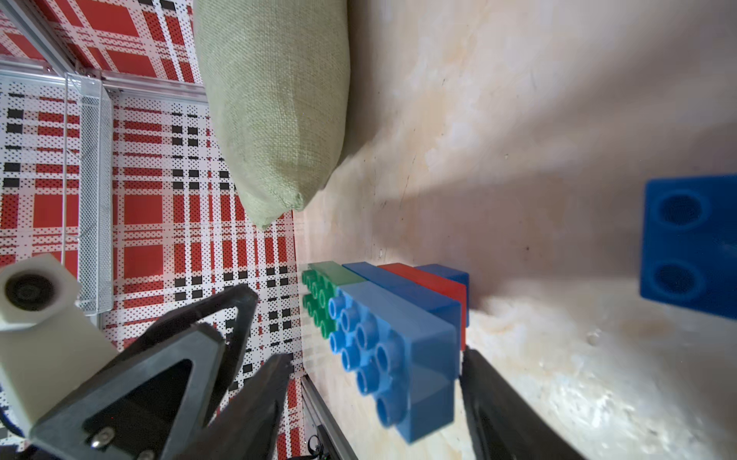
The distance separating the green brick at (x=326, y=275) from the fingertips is 6.3 cm.
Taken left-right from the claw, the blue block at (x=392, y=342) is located 0.7 cm to the right.
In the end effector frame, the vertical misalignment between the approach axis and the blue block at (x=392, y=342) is 2.0 cm up.
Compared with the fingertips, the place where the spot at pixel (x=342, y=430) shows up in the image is lower.
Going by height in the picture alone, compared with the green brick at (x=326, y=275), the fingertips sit lower.
